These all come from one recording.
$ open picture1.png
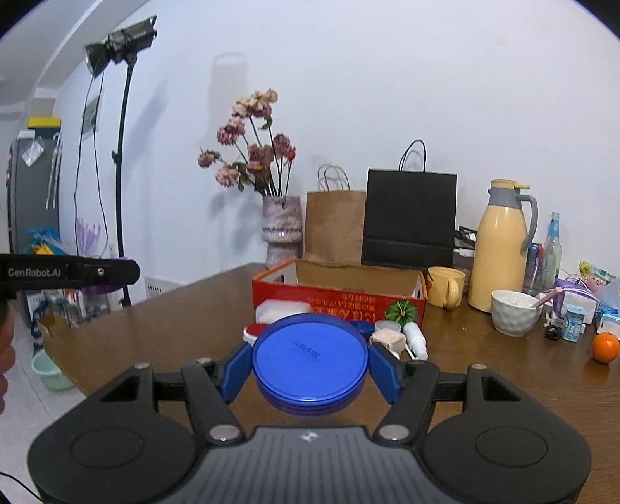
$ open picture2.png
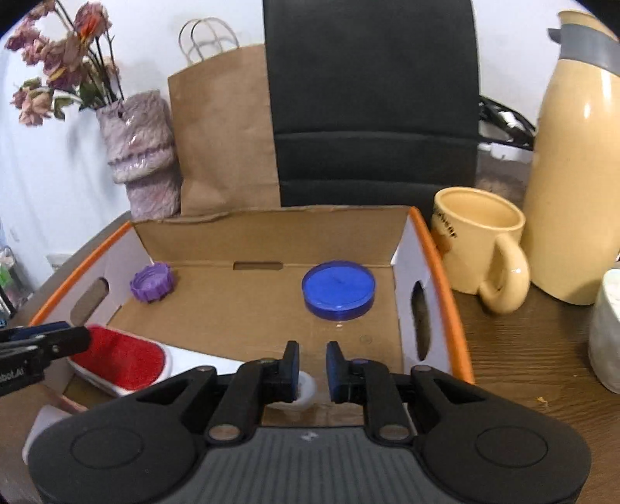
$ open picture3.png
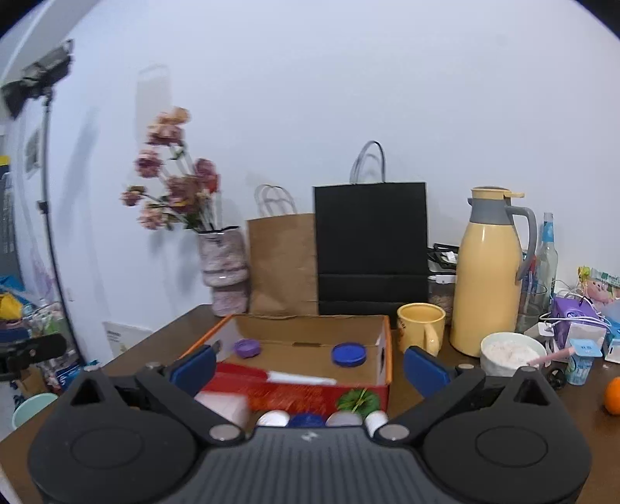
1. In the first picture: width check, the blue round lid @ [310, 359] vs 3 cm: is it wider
yes
